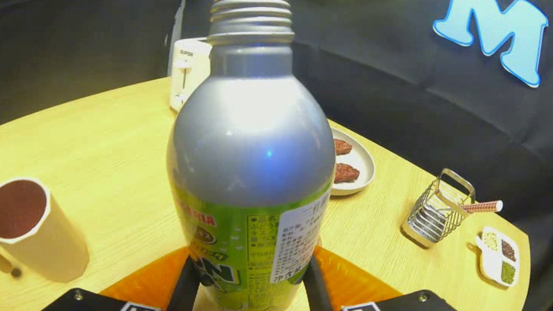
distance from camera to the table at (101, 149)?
13.9 inches
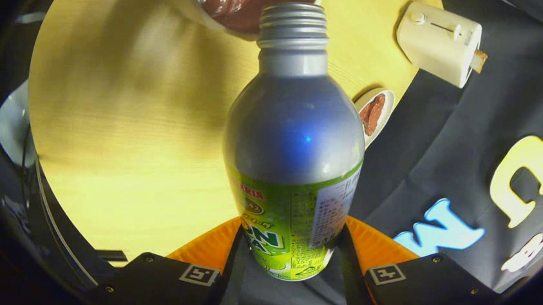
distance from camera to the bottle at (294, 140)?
2.7 inches
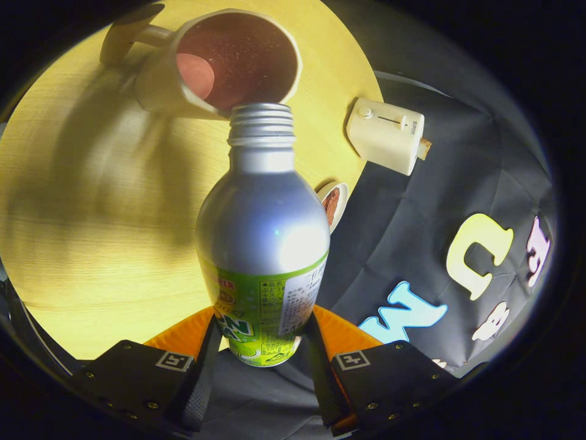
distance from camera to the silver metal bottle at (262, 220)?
2.7 inches
